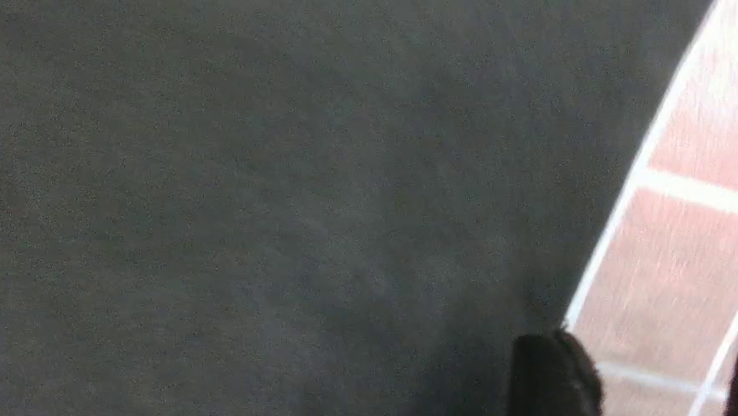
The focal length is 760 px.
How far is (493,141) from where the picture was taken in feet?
0.523

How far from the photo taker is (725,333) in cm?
17.7

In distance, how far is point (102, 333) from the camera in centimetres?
16.2

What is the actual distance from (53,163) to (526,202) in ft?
0.322

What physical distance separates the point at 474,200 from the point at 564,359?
0.201ft

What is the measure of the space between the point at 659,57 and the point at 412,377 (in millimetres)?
88

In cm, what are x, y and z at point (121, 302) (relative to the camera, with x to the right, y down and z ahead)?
(-5.2, 2.0, 16.1)

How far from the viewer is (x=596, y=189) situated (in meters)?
0.166

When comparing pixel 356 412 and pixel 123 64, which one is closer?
pixel 123 64

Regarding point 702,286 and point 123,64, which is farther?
point 702,286

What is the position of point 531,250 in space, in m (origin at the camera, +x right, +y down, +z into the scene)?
(0.036, 0.009, 0.168)

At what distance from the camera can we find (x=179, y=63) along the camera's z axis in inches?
5.85

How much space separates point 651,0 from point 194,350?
12.1cm

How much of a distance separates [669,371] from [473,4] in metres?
0.097

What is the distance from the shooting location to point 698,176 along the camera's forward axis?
16.8 cm

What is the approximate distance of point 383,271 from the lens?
0.165 m

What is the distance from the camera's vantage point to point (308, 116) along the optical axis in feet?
0.505

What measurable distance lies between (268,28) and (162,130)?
1.16 inches

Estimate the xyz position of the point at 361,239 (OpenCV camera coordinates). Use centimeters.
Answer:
(-0.2, 0.7, 16.2)

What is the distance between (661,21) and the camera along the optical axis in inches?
6.16
